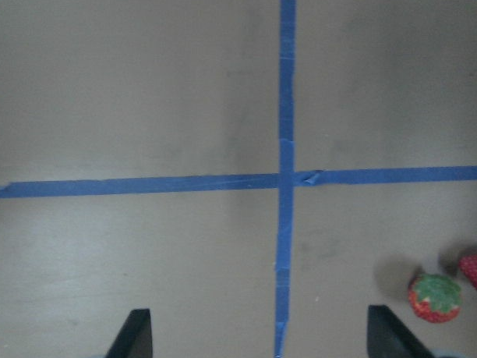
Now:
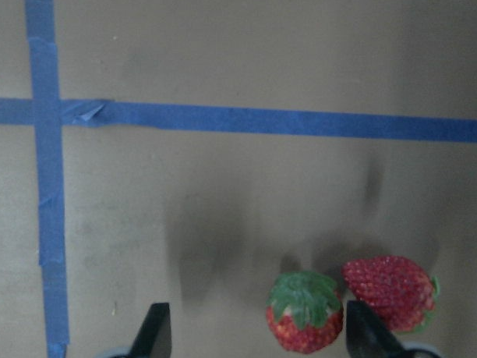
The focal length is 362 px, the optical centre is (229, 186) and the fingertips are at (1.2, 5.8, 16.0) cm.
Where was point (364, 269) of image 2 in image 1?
[475, 261]
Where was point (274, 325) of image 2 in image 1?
[414, 303]
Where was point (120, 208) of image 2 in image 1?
[325, 233]
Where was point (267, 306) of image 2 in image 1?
[412, 290]
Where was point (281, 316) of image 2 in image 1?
[422, 300]
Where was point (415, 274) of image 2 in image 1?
out of view
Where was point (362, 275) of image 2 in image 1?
[474, 265]
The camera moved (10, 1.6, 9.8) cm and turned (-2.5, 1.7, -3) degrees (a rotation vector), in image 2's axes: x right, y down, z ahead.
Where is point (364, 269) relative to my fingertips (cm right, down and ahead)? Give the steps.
Match in image 1: (475, 261)
Lens distortion: small
Without the rotation = (475, 261) rotated by (2.5, -1.7, 3) degrees = (454, 255)
Parallax in x = 454 - 364 = 90 px
Pixels from centre = 454 - 229 = 225 px
Depth = (focal length × move right - pixels from centre × move ahead) / parallax = (362 × 10 - 225 × 9.8) / 90 = (3620 - 2205) / 90 = 1415 / 90 = 15.7 cm
Right of the camera = (x - centre x) × depth / focal length = (364 - 229) × 15.7 / 362 = 5.9 cm
Down from the camera = (y - centre y) × depth / focal length = (269 - 186) × 15.7 / 362 = 3.6 cm
Offset = (right, down, depth) - fingertips = (5.9, 3.6, 15.7) - (1.2, 5.8, 16.0) = (4.7, -2.2, -0.3) cm
Between the fingers? no
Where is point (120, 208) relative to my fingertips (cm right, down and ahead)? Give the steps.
Match in image 1: (325, 233)
Lens distortion: small
Without the rotation = (325, 233) rotated by (2.5, -1.7, 3) degrees = (311, 221)
Parallax in x = 311 - 120 = 191 px
Pixels from centre = 311 - 229 = 82 px
Depth = (focal length × move right - pixels from centre × move ahead) / parallax = (362 × 10 - 82 × 9.8) / 191 = (3620 - 803.6) / 191 = 2816.4 / 191 = 14.7 cm
Right of the camera = (x - centre x) × depth / focal length = (120 - 229) × 14.7 / 362 = -4.4 cm
Down from the camera = (y - centre y) × depth / focal length = (208 - 186) × 14.7 / 362 = 0.9 cm
Offset = (right, down, depth) - fingertips = (-4.4, 0.9, 14.7) - (1.2, 5.8, 16.0) = (-5.6, -4.9, -1.3) cm
Between the fingers? no
